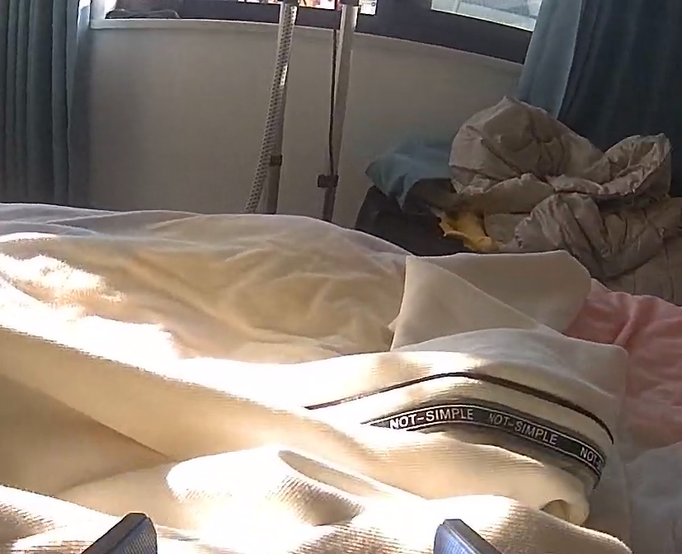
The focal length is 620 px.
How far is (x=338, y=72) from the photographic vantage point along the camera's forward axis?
48.96 inches

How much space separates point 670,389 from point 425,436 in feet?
1.121

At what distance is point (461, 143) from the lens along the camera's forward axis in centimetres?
136.7

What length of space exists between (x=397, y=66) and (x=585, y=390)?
1.433 metres

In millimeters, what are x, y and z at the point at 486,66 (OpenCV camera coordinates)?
(396, -580, 1582)

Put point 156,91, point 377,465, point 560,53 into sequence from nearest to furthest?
point 377,465 < point 560,53 < point 156,91

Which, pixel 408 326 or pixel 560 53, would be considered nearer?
pixel 408 326

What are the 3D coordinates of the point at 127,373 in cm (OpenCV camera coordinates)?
(-8.8, 3.8, 24.1)

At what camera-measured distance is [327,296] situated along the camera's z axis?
46.9 centimetres

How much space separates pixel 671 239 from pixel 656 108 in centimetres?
55.7

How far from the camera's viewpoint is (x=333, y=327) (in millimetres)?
447

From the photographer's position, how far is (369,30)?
1.614 m

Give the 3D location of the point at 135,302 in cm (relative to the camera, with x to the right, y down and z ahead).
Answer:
(-14.6, 1.5, 42.4)

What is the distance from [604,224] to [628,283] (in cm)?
12.5

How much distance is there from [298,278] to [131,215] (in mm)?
176

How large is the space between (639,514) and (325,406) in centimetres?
22.3

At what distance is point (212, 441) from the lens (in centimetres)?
23.9

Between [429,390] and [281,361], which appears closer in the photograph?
[429,390]

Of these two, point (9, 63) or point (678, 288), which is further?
point (9, 63)

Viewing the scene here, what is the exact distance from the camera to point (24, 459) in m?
0.239

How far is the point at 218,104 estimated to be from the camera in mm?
1622

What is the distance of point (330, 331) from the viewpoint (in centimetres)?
44.3

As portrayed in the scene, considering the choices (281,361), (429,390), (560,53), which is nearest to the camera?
(429,390)
